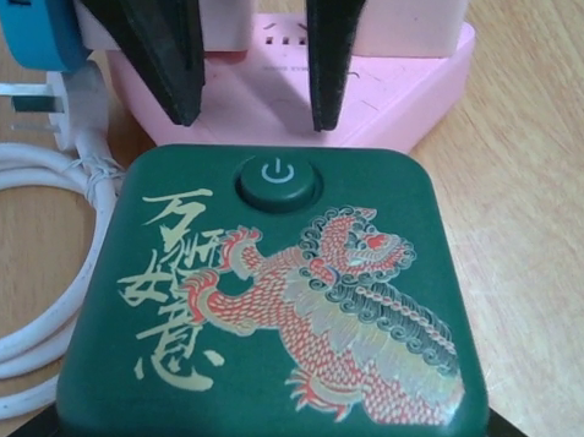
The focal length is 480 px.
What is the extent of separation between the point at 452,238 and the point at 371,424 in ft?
0.479

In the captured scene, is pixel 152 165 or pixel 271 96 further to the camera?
pixel 271 96

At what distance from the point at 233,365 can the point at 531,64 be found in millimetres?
234

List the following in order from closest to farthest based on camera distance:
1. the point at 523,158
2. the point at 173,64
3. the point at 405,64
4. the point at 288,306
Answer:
the point at 288,306 → the point at 173,64 → the point at 405,64 → the point at 523,158

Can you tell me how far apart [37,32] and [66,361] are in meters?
0.128

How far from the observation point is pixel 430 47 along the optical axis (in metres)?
0.177

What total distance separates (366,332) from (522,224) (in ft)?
0.510

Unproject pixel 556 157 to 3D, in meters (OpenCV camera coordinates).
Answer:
(0.113, -0.026, 0.211)

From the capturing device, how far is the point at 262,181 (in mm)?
79

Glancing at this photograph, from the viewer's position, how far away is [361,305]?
0.218 feet

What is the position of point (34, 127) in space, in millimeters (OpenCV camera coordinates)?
(-114, -40, 207)

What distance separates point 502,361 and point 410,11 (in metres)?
0.126

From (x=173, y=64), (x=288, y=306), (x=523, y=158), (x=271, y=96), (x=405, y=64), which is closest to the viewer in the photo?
(x=288, y=306)

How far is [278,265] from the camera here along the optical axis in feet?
0.231

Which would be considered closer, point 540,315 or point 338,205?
point 338,205

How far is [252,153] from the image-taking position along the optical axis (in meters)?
0.086

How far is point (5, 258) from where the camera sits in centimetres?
18.0

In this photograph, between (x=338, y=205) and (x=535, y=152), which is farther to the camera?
(x=535, y=152)

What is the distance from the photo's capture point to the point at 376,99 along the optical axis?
15.7cm

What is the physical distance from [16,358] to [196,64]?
115 millimetres

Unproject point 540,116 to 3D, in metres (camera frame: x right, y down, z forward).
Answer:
(0.112, -0.046, 0.221)

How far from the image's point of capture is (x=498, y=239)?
192mm

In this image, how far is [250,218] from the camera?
7.6cm
